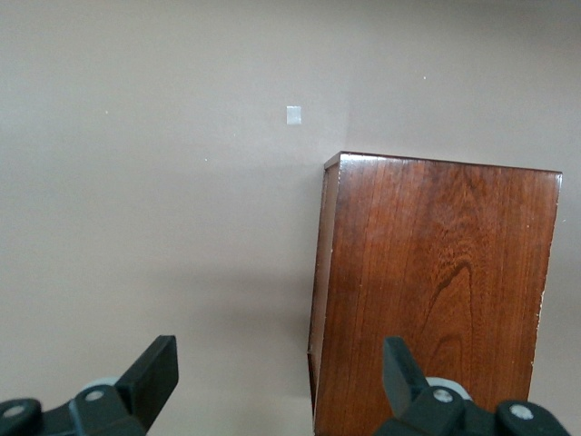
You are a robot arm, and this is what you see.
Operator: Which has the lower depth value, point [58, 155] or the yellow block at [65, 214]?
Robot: This image doesn't seem to have a yellow block in it.
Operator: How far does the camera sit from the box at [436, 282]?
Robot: Around 40.6cm.
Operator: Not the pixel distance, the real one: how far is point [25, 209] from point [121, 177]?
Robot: Around 17.5cm.
